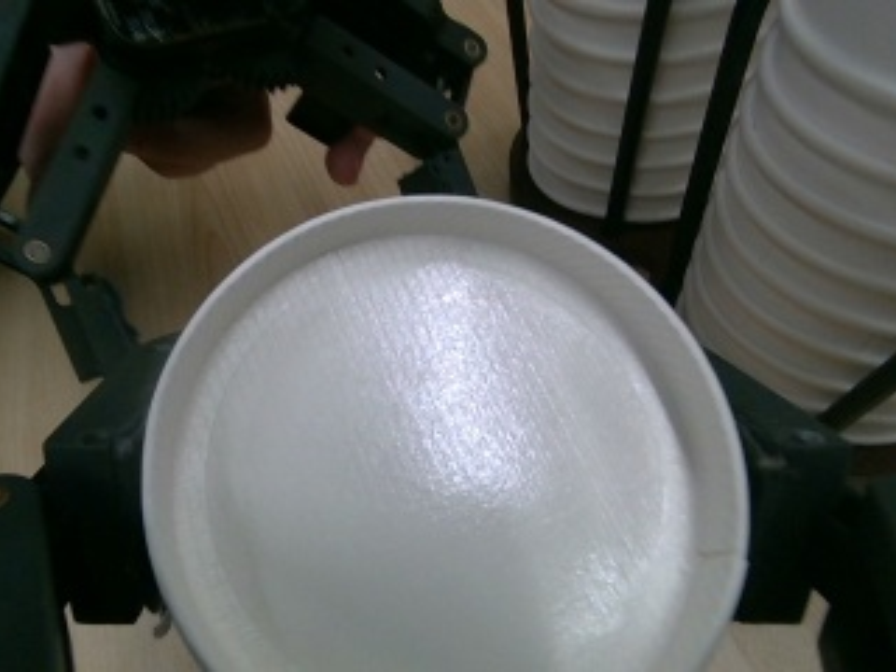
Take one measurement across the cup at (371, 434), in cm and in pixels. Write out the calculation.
Physical size: about 6.8 cm
Endpoints: (147, 434), (735, 434)
Size in the image = 735 - 147 = 588 px
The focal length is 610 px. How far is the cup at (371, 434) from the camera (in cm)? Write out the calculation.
Depth = focal length * physical size / size in the image = 610 * 6.8 / 588 = 7.1 cm
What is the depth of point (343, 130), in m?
0.189
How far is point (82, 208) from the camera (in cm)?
13.2
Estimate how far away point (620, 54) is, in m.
0.185
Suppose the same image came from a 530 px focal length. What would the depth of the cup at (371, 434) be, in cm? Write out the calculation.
Depth = focal length * physical size / size in the image = 530 * 6.8 / 588 = 6.1 cm
